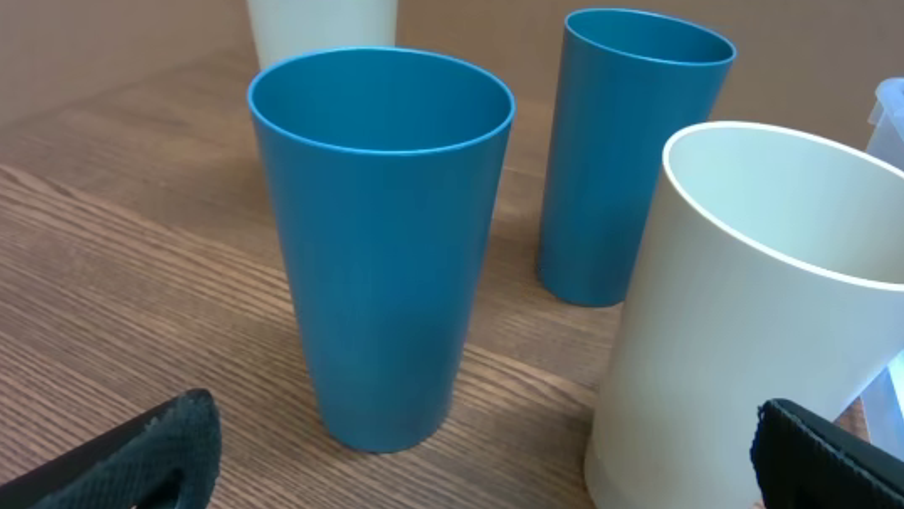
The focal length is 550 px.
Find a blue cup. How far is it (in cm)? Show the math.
Position in the image: (383, 120)
Endpoints: (369, 47), (448, 406)
Apparent span = √((448 - 369)² + (406 - 47)²) = 368 px
Real span ≈ 16.6 cm
Depth = focal length × real span / apparent span = 550 × 16.6 / 368 = 24.8 cm
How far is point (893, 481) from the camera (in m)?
0.07
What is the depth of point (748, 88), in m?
0.54
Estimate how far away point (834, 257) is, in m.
0.20
